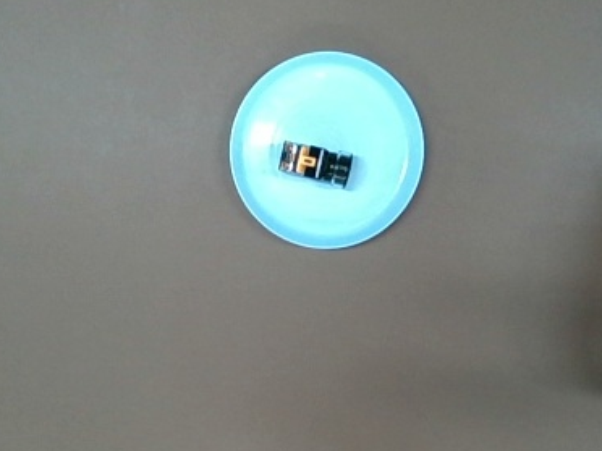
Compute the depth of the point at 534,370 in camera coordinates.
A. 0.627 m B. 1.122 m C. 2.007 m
A
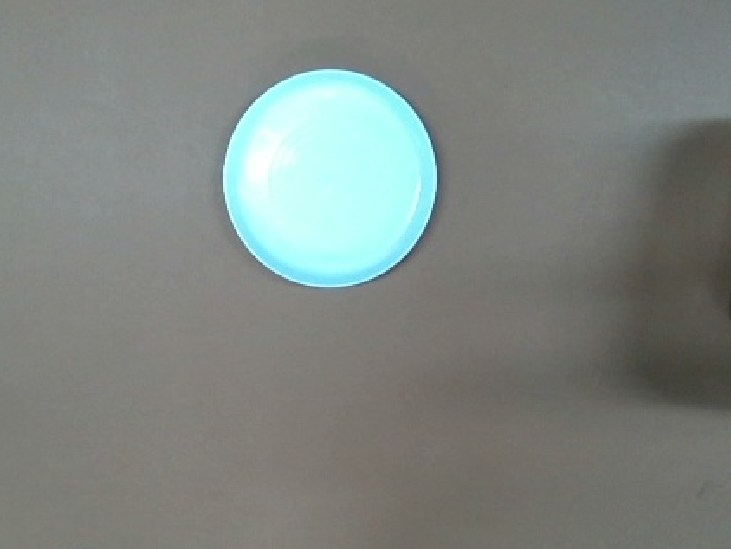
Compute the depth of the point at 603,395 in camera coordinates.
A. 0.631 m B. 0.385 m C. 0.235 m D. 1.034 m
A
